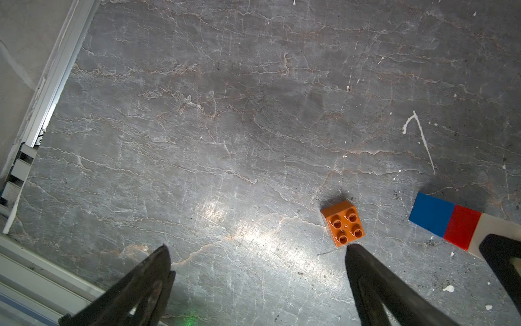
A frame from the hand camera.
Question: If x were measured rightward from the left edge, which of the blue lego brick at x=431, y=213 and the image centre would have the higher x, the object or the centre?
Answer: The object

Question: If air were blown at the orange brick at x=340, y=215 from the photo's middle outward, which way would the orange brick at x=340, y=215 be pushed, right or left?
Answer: Right

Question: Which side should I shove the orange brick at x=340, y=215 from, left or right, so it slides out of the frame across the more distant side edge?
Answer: Right

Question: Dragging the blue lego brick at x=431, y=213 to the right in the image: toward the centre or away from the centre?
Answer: Away from the centre

